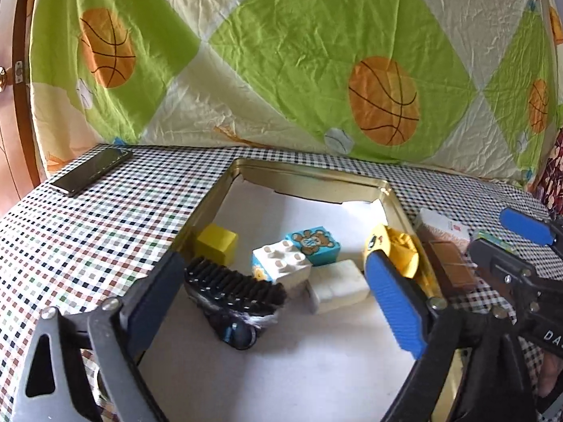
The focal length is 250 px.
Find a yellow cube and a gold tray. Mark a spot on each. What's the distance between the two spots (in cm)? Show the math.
Yellow cube: at (216, 243), depth ≈ 18.8 cm
Gold tray: at (313, 173), depth ≈ 30.2 cm
Offset across the image ≈ 11.2 cm
Depth offset = 30.2 − 18.8 = 11.4 cm
Distance = √(offset across the image² + depth offset²) = √(11.2² + 11.4²) = 16.0 cm
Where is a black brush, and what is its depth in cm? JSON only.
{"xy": [236, 286], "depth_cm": 13.8}
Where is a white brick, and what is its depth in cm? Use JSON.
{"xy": [281, 264], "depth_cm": 16.1}
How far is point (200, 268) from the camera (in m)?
0.15
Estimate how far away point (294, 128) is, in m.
0.43
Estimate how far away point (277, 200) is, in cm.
30.2
